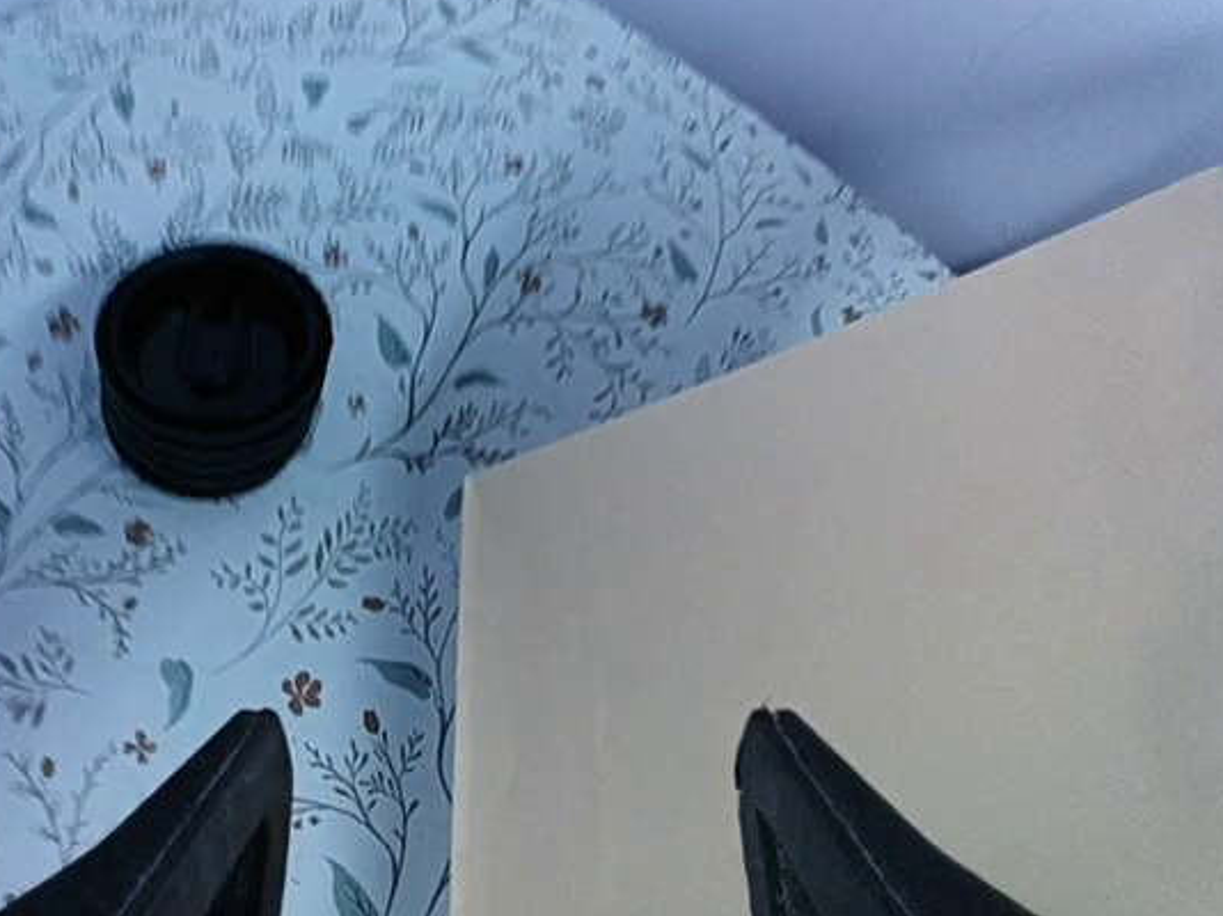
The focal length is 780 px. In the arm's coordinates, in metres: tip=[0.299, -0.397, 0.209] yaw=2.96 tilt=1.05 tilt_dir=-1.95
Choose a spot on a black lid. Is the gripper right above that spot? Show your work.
Black lid: pixel (211, 344)
Going straight down, the gripper lands at: (333, 779)
Gap right in the image: about -0.068 m
Gap up in the image: about 0.151 m
Image right, in the arm's axes = (cos(yaw), sin(yaw)) = (cos(2.96), sin(2.96)) = (-0.984, 0.181)
Image up, in the arm's axes = (-sin(yaw), cos(yaw)) = (-0.181, -0.984)
Move = gap right * image right + gap up * image up = -0.068 * (-0.984, 0.181) + 0.151 * (-0.181, -0.984) = (0.040, -0.161) m
Goal = tip + move = (0.299, -0.397) + (0.040, -0.161) = (0.339, -0.558) m
Distance to move = sqrt(0.040^2 + (-0.161)^2) = 0.166 m
Lined up (within 0.02 m)? 0.166 >= 0.02, so no
